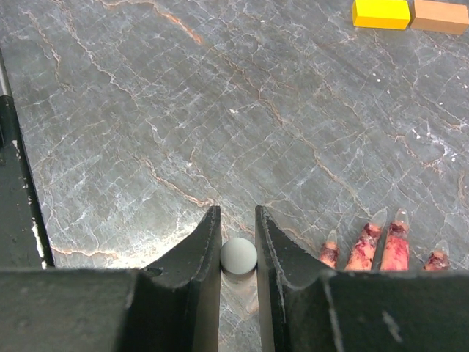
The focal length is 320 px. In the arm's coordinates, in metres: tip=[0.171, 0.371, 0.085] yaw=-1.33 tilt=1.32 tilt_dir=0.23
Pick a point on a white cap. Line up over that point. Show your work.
White cap: pixel (239, 253)
Spot straight below the gripper: (236, 247)
Gap right in the picture ≈ -0.001 m
Gap up in the picture ≈ -0.022 m
Picture right, in the arm's axes = (cos(yaw), sin(yaw)) = (cos(-1.33), sin(-1.33)) = (0.238, -0.971)
Picture up, in the arm's axes = (-sin(yaw), cos(yaw)) = (0.971, 0.238)
Move = gap right * picture right + gap up * picture up = -0.001 * (0.238, -0.971) + (-0.022) * (0.971, 0.238) = (-0.022, -0.004) m
New position = tip + move = (0.171, 0.371) + (-0.022, -0.004) = (0.149, 0.367) m
Distance to move = sqrt((-0.022)^2 + (-0.004)^2) = 0.022 m
Lined up already (within 0.02 m)? 0.022 >= 0.02, so no
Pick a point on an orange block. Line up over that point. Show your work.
Orange block: pixel (442, 17)
Spot straight below the gripper: (236, 247)
Gap right in the picture ≈ 0.190 m
Gap up in the picture ≈ 0.210 m
Picture right, in the arm's axes = (cos(yaw), sin(yaw)) = (cos(-1.33), sin(-1.33)) = (0.238, -0.971)
Picture up, in the arm's axes = (-sin(yaw), cos(yaw)) = (0.971, 0.238)
Move = gap right * picture right + gap up * picture up = 0.190 * (0.238, -0.971) + 0.210 * (0.971, 0.238) = (0.249, -0.135) m
New position = tip + move = (0.171, 0.371) + (0.249, -0.135) = (0.420, 0.236) m
Distance to move = sqrt(0.249^2 + (-0.135)^2) = 0.283 m
Lined up already (within 0.02 m)? 0.283 >= 0.02, so no
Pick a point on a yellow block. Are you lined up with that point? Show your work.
Yellow block: pixel (377, 14)
Spot straight below the gripper: (236, 247)
Gap right in the picture ≈ 0.130 m
Gap up in the picture ≈ 0.213 m
Picture right, in the arm's axes = (cos(yaw), sin(yaw)) = (cos(-1.33), sin(-1.33)) = (0.238, -0.971)
Picture up, in the arm's axes = (-sin(yaw), cos(yaw)) = (0.971, 0.238)
Move = gap right * picture right + gap up * picture up = 0.130 * (0.238, -0.971) + 0.213 * (0.971, 0.238) = (0.238, -0.076) m
New position = tip + move = (0.171, 0.371) + (0.238, -0.076) = (0.409, 0.295) m
Distance to move = sqrt(0.238^2 + (-0.076)^2) = 0.250 m
Lined up (within 0.02 m)? 0.250 >= 0.02, so no
